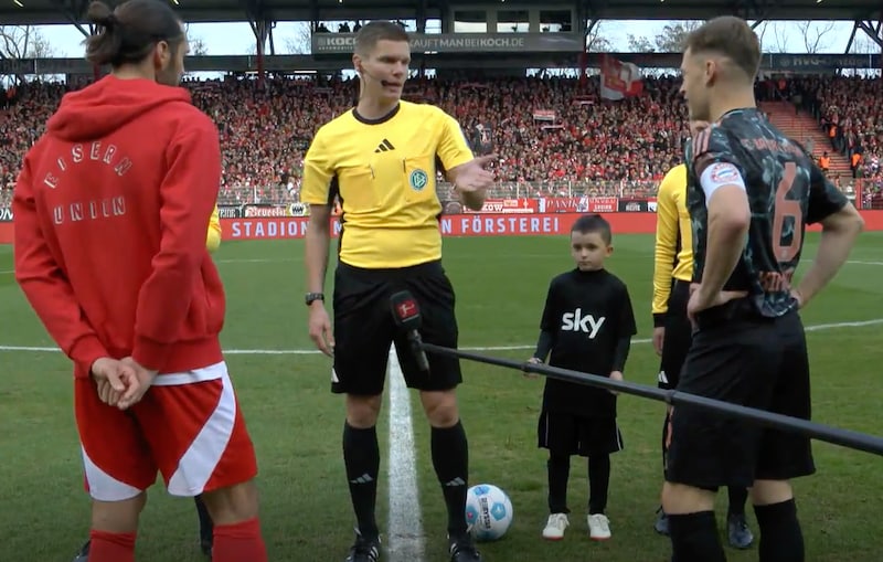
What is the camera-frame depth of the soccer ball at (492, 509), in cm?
468.8
